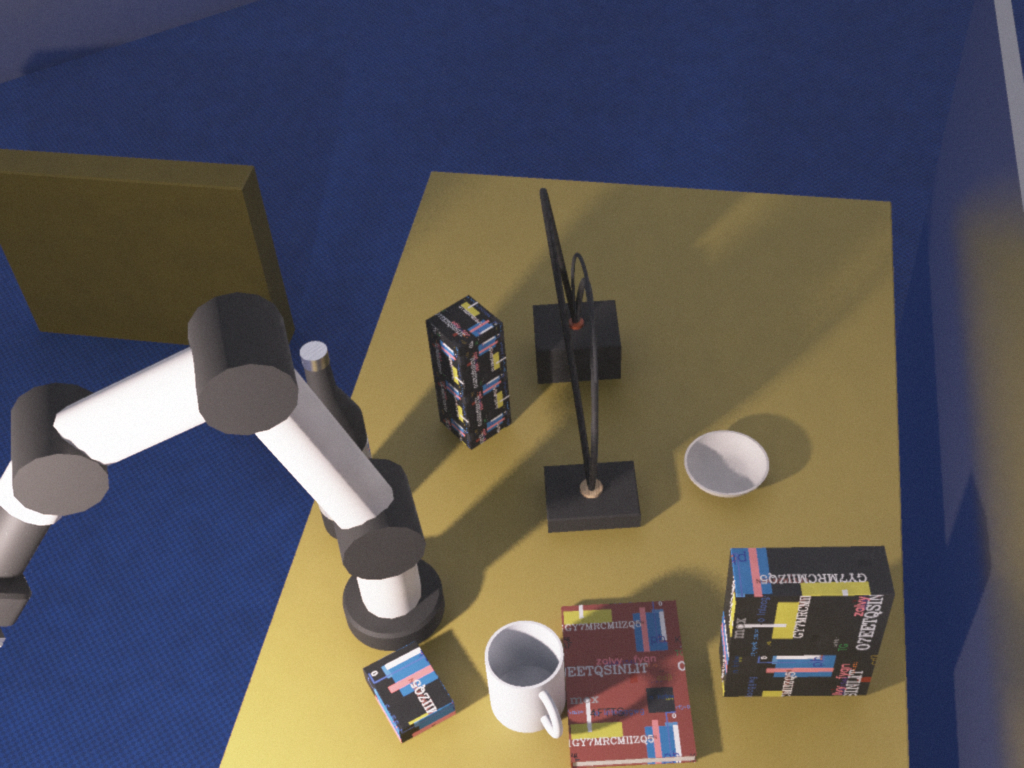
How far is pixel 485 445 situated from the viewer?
1.693 meters

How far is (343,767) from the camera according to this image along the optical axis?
139.1 cm

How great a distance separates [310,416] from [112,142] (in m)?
2.767

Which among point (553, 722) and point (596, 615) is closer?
point (553, 722)

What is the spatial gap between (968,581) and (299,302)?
2.102 meters

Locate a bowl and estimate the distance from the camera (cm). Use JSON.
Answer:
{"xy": [726, 463], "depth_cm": 164.4}

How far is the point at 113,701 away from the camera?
245.7cm

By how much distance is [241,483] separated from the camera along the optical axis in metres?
2.810

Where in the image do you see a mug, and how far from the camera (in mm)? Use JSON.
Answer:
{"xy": [526, 666], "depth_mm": 1459}

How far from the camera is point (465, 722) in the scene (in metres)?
1.419

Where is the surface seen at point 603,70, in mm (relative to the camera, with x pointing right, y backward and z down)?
(273, -3823, -934)

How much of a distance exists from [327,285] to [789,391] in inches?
68.75

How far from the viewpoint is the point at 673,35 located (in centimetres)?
393.1

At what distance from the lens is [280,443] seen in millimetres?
1226

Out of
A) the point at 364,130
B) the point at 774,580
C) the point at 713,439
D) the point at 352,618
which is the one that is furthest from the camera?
the point at 364,130

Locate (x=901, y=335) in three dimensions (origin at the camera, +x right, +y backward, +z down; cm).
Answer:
(65.4, -215.3, -8.1)

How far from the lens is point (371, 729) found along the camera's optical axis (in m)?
1.420

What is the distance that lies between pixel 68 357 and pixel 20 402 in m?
1.933
